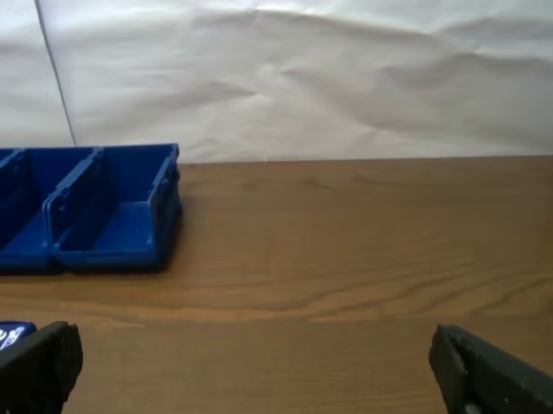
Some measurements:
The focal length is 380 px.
Operator: The white backdrop at <330, 69> — depth?
Robot: The white backdrop at <330, 69> lies at roughly 0.542 meters from the camera.
Operator: What's the camera depth reading for the spot at pixel <334, 243>?
Robot: In camera coordinates, the spot at pixel <334, 243> has a depth of 0.423 meters.
Operator: How far off is the spot at pixel <489, 68> from whoever took this picture?
Robot: The spot at pixel <489, 68> lies at roughly 0.560 meters from the camera.
Operator: camera to the spot at pixel <46, 71> longer than camera to the spot at pixel <539, 244>?
Robot: Yes
Operator: The spot at pixel <547, 345> or the spot at pixel <433, 228>: which one is farther away from the camera?
Robot: Between the spot at pixel <547, 345> and the spot at pixel <433, 228>, the more distant from the lens is the spot at pixel <433, 228>.
Operator: Estimate the distance between the camera and the spot at pixel <194, 114>.
Robot: The distance between the lens and the spot at pixel <194, 114> is 0.563 meters.
